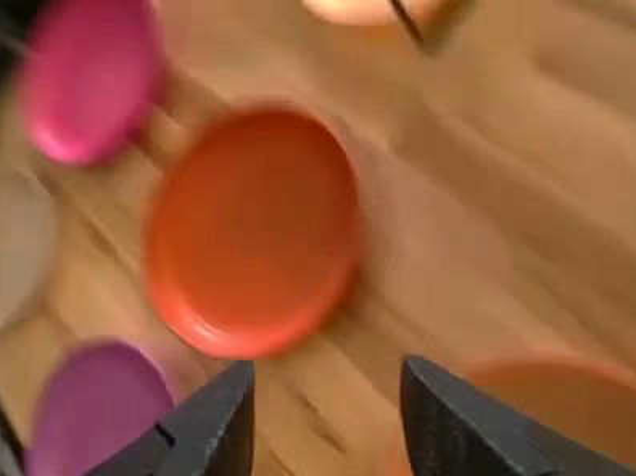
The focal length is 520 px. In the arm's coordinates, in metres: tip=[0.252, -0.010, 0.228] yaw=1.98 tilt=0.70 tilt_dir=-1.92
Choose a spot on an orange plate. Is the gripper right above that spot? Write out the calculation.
Orange plate: pixel (253, 227)
Spot straight below the gripper: (509, 355)
Offset right in the picture: about -0.185 m
Offset up in the picture: about 0.099 m
Picture right, in the arm's axes = (cos(yaw), sin(yaw)) = (cos(1.98), sin(1.98)) = (-0.398, 0.917)
Picture up, in the arm's axes = (-sin(yaw), cos(yaw)) = (-0.917, -0.398)
Move = offset right * picture right + offset up * picture up = -0.185 * (-0.398, 0.917) + 0.099 * (-0.917, -0.398) = (-0.017, -0.209) m
Target = tip + move = (0.252, -0.010) + (-0.017, -0.209) = (0.235, -0.219) m
Distance to move = sqrt((-0.017)^2 + (-0.209)^2) = 0.210 m
Lined up (within 0.02 m)? 0.210 >= 0.02, so no
